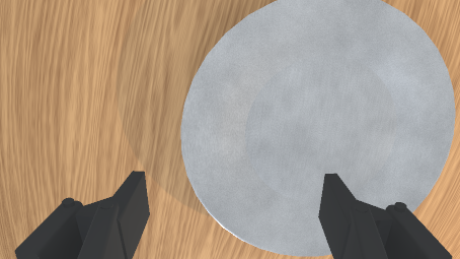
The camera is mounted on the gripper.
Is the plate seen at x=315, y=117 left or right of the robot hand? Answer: right
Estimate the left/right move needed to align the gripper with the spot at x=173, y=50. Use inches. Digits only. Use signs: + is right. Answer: -1.8
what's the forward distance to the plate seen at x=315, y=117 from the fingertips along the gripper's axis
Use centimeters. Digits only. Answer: 12.1
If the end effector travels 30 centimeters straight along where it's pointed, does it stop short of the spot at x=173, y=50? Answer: no
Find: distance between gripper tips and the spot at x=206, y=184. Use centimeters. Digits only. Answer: 12.3
